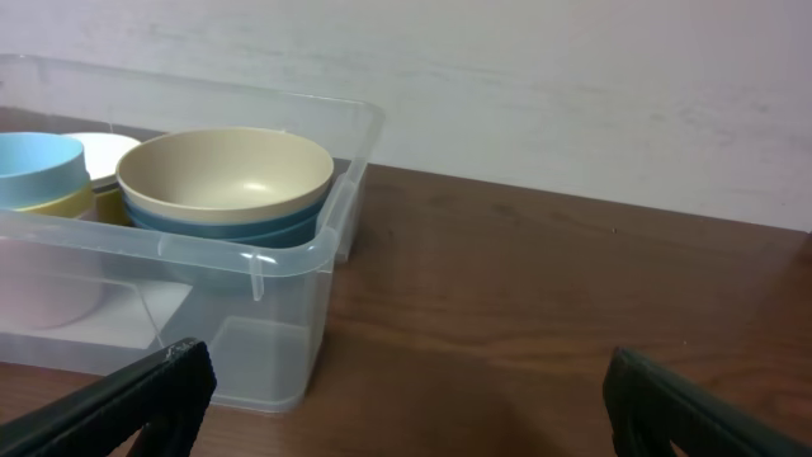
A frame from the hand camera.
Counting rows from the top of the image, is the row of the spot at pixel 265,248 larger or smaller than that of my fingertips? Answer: smaller
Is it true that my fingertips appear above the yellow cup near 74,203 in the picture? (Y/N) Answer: N
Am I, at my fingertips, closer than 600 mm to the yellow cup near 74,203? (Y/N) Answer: Y
